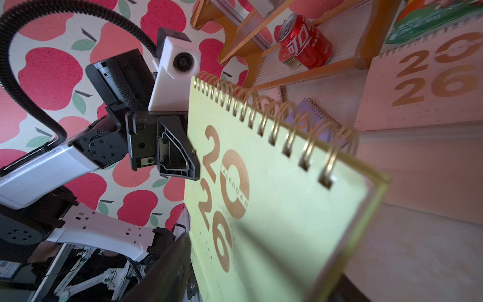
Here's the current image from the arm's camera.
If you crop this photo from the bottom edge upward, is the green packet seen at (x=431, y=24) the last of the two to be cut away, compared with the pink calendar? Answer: Yes.
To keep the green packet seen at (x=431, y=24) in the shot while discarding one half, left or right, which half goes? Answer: Left.
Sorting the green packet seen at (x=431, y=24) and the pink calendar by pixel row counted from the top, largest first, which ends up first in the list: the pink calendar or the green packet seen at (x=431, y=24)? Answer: The pink calendar.
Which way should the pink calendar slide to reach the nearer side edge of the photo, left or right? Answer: Right.
